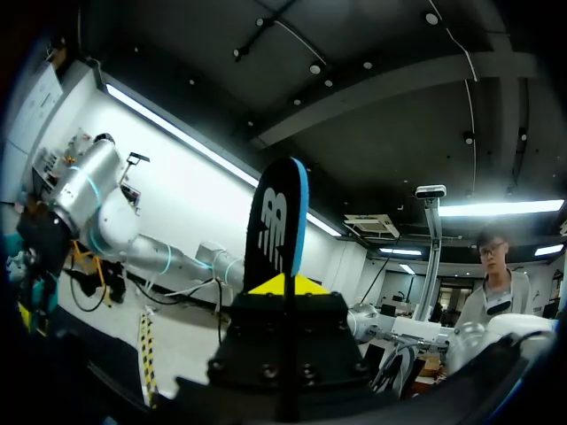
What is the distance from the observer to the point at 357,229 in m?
4.345

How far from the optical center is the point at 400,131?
2.117 m

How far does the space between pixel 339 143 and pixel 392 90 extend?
5.125 ft

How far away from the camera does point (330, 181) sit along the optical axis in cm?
407.1

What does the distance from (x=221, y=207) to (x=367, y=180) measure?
2.860 m

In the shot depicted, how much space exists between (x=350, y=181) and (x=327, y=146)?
1.083m

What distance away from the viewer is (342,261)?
16.289 feet

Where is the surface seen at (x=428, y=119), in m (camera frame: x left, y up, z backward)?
(-1.802, 1.146, -1.669)

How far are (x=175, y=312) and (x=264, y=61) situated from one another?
3750mm

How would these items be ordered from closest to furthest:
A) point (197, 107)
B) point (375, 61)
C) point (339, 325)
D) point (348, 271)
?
point (339, 325) < point (375, 61) < point (197, 107) < point (348, 271)

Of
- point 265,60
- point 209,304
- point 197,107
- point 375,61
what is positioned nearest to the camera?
point 375,61

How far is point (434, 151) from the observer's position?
206.9 centimetres

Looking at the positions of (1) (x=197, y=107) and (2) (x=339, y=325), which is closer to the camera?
(2) (x=339, y=325)

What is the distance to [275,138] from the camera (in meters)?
2.874

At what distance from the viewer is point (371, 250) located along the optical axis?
545.1 cm

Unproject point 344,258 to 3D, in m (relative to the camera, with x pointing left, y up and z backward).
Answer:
(-1.609, -1.401, -5.001)

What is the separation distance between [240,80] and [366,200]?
363.6 centimetres

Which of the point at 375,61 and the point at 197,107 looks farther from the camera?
the point at 197,107

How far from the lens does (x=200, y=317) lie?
2384mm

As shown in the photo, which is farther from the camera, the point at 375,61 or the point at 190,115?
the point at 190,115

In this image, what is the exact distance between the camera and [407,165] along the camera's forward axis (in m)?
2.623

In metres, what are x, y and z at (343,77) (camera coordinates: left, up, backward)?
(-0.621, 1.460, -1.634)

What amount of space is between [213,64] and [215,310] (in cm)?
418.0
